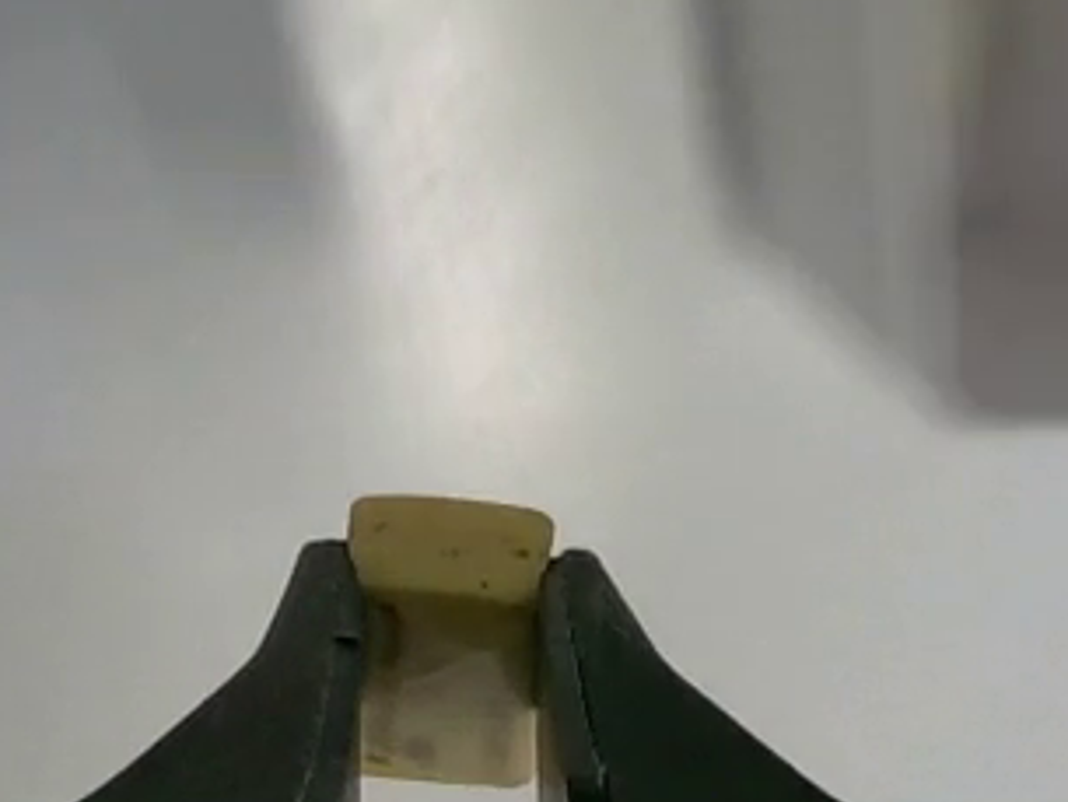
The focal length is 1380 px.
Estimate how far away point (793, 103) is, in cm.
22.1
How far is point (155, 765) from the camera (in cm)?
8.7
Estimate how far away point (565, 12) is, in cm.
24.5
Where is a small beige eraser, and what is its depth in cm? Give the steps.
Location: (446, 569)
Endpoints: (430, 777), (453, 501)
Apparent size = √((453 - 430)² + (777 - 501)²) = 277 px
Real size ≈ 2.7 cm
Distance from the camera = focal length × real size / apparent size = 1380 × 2.7 / 277 = 13.5 cm
